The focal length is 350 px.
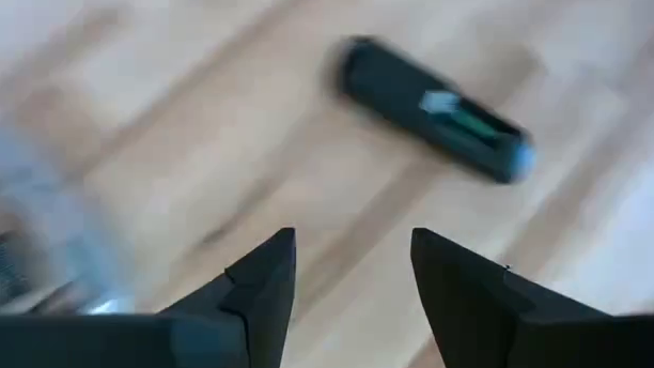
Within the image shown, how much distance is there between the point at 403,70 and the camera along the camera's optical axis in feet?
0.704

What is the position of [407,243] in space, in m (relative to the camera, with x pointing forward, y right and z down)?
(0.219, 0.051, 0.038)

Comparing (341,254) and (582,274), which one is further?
(582,274)

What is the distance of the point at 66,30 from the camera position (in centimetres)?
18.4

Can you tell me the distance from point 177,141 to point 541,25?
0.896 feet

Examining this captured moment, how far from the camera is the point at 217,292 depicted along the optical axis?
0.064 meters

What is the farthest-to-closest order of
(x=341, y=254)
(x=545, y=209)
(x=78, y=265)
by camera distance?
(x=545, y=209), (x=341, y=254), (x=78, y=265)

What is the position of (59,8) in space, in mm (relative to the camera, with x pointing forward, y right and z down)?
(185, -145, -95)

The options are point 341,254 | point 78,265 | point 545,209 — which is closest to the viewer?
point 78,265

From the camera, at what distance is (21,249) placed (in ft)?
0.514

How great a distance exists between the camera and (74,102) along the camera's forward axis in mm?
182

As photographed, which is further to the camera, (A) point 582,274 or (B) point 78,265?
(A) point 582,274

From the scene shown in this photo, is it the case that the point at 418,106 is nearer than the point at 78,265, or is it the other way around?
the point at 78,265

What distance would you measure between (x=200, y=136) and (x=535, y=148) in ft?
0.753

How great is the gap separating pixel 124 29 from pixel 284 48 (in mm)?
90

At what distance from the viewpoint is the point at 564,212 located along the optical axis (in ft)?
0.820

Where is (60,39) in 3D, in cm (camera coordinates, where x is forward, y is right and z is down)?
(18.3, -14.3, -7.8)

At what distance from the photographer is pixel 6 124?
17.3 cm

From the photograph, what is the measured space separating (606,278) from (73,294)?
1.116 ft

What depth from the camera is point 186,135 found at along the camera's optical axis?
194 mm

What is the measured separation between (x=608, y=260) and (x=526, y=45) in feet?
0.561

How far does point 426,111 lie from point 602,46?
0.584 ft

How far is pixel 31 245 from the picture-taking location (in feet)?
0.519
